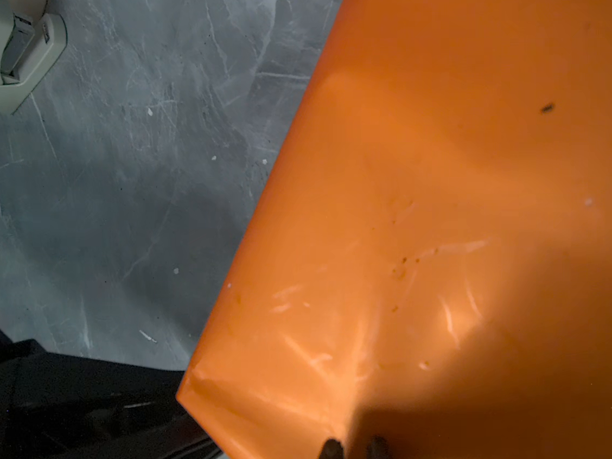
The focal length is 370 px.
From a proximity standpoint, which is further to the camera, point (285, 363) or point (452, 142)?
point (285, 363)

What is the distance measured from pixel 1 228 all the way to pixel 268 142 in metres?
0.329

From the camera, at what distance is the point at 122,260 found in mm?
283

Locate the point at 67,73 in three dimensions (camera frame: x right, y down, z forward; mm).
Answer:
(-196, -119, 332)

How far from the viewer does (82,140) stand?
0.317 metres

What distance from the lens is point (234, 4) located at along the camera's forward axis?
0.232m

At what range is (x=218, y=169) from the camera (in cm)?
23.4

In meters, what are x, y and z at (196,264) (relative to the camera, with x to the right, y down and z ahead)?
(-0.068, 0.021, 0.241)

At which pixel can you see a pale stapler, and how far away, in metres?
[9, 52], 0.330 metres

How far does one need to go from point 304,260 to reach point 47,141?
1.126 ft

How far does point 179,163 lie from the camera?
0.830 feet

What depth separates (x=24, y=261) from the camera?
36.5cm

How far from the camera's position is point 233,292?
0.362 feet

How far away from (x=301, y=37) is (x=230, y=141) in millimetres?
69

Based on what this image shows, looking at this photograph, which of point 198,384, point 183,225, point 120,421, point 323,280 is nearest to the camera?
point 323,280

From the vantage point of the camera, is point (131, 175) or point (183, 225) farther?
point (131, 175)

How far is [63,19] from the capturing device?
33.8cm

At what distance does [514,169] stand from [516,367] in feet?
0.125
